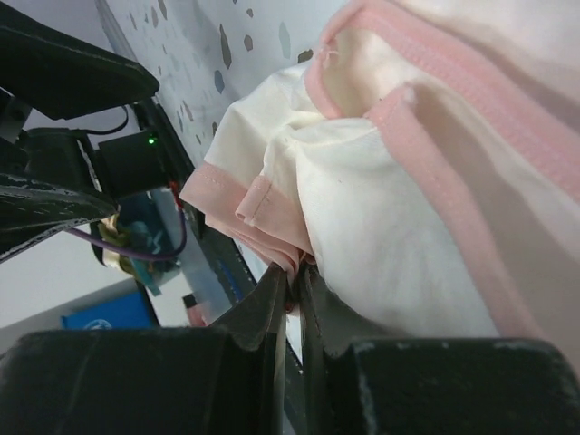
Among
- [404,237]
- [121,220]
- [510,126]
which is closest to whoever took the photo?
[510,126]

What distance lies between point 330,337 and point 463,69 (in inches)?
2.25

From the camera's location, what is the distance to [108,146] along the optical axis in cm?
35.2

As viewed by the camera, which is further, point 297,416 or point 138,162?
point 138,162

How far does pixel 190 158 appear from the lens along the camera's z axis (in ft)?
1.09

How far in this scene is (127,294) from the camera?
221.0cm

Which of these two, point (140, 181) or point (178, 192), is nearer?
point (140, 181)

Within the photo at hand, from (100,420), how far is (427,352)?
2.9 centimetres

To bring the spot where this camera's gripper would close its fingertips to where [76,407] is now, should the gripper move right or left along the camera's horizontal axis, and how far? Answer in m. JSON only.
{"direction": "left", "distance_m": 0.017}

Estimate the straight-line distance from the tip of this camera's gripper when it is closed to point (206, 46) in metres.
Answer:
0.13

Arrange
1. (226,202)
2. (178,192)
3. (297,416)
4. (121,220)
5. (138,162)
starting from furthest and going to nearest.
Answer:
(121,220) > (178,192) > (138,162) > (297,416) > (226,202)

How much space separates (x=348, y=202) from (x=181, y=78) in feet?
0.71

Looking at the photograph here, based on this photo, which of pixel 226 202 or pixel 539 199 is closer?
pixel 539 199

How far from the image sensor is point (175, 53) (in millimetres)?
251

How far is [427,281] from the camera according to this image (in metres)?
0.08

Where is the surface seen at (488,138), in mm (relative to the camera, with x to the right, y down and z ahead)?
(37, -16, 68)

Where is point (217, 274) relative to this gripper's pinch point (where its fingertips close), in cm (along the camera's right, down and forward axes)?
(-8.7, 3.8, 24.3)

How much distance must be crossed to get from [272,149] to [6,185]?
0.09m

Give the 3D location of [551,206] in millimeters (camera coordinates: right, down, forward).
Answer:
(45, -3, 63)

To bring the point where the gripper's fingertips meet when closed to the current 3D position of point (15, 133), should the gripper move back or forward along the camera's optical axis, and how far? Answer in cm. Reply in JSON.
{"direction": "forward", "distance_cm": 2.4}

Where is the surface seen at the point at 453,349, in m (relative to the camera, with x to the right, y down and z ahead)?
(0.014, 0.012, 0.033)

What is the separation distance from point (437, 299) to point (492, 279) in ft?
0.05

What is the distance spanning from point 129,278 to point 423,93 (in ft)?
7.86

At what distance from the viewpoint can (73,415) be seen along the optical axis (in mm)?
29

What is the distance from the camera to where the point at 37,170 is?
30.9 centimetres

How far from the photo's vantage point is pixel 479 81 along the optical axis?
0.06 metres

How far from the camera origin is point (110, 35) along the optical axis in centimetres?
50.3
